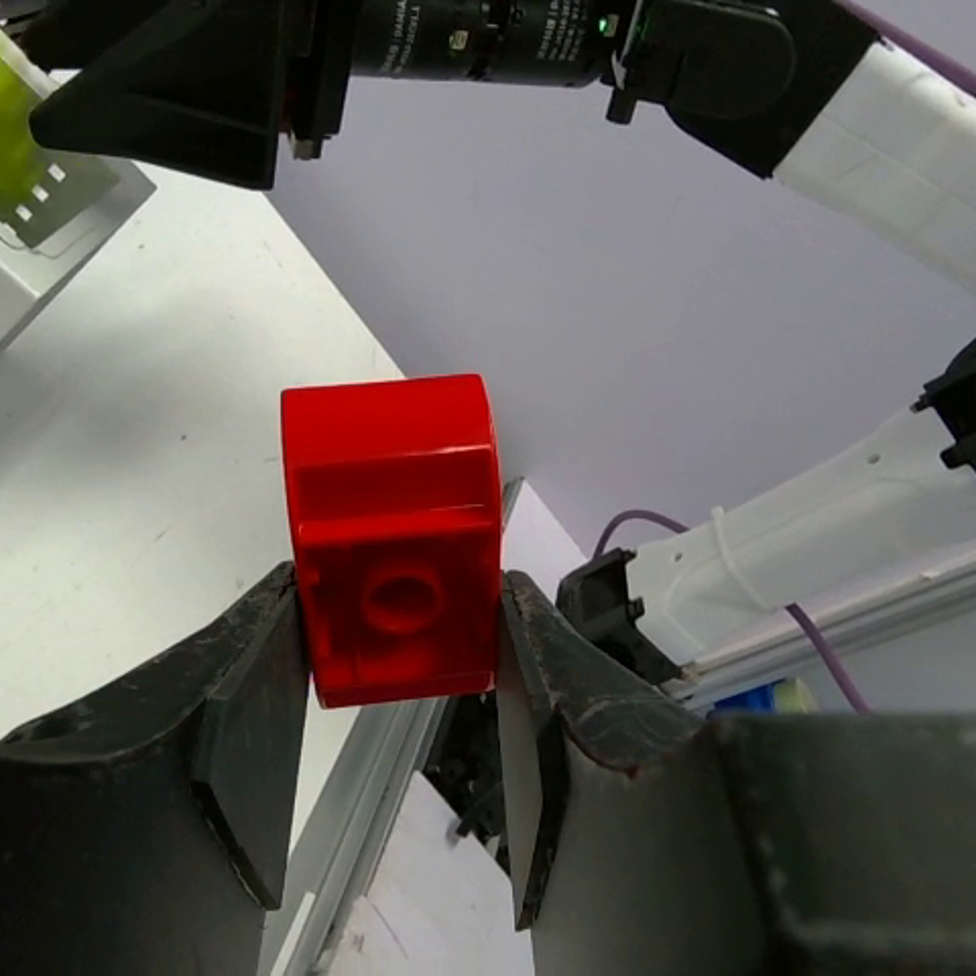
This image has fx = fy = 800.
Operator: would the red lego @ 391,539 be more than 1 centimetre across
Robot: yep
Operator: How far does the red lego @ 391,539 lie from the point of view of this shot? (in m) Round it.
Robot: Its depth is about 0.12 metres.
